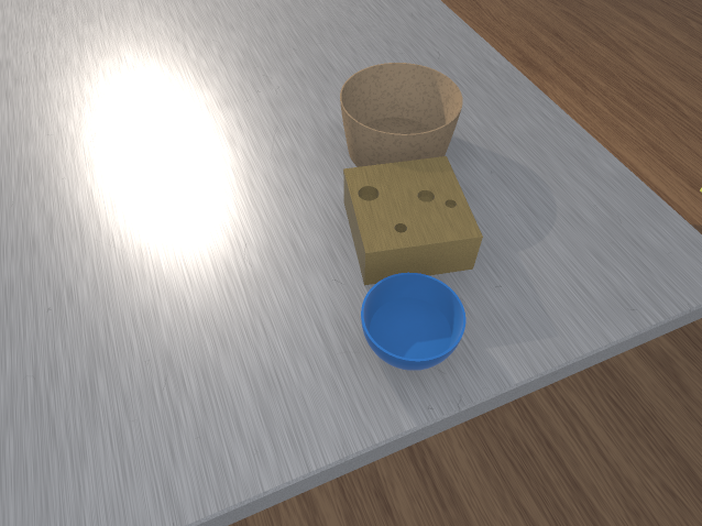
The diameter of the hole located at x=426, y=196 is 13 mm.
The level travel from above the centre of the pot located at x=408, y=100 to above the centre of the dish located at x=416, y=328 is 208 mm.
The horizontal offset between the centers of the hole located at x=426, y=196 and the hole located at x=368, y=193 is 45 mm.
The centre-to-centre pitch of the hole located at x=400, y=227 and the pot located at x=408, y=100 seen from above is 139 mm.
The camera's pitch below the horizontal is 52 degrees.
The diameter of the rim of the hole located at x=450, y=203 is 9 mm.
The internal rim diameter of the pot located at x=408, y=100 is 105 mm.
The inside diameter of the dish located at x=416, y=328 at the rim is 68 mm.
